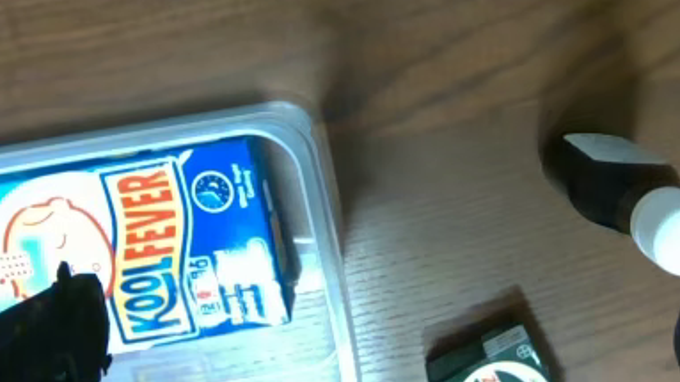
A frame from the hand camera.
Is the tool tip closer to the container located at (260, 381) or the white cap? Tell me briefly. The white cap.
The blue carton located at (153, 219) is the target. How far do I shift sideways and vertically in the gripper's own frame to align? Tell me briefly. The gripper should go 12.0 cm left and 9.7 cm down.
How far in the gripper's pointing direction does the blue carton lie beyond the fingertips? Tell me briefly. Around 16.7 cm forward.
